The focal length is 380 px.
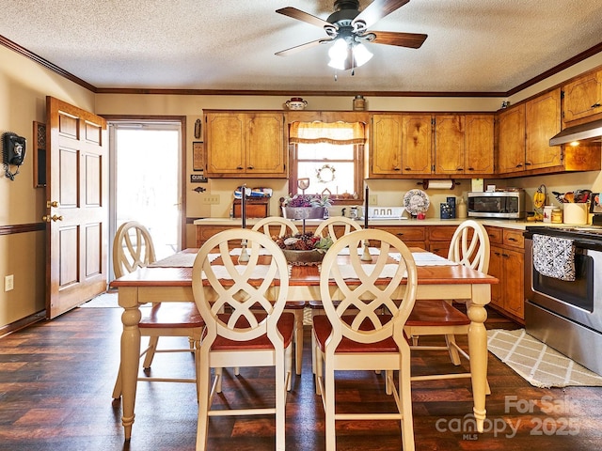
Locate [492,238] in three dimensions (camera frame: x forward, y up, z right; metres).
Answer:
(3.83, -0.13, 1.95)

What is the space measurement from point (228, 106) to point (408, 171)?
91.0 inches

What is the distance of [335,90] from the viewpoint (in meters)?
4.56

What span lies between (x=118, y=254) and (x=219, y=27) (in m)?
1.93

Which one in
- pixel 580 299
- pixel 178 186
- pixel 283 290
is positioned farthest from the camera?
pixel 178 186

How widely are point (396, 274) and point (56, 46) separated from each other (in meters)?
3.59

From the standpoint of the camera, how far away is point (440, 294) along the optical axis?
5.87ft

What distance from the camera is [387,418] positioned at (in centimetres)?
159

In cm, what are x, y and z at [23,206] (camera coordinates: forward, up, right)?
(342, 18, -253)

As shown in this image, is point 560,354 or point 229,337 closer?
point 229,337

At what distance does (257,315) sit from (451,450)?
1.12 m

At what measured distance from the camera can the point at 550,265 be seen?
277cm

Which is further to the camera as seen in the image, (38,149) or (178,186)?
(178,186)

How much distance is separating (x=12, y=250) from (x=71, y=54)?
6.15ft

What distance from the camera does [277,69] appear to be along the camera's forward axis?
3852 millimetres

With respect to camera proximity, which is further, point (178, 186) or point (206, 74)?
point (178, 186)

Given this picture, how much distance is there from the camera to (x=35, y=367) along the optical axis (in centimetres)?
250

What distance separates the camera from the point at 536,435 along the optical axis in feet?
5.89

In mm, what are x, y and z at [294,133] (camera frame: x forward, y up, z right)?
(4492, 1096, -73)

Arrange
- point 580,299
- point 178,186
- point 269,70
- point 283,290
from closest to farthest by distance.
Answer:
point 283,290
point 580,299
point 269,70
point 178,186

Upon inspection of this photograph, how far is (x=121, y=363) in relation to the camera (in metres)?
1.78

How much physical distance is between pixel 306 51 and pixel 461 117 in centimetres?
210

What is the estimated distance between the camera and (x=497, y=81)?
4.22 metres
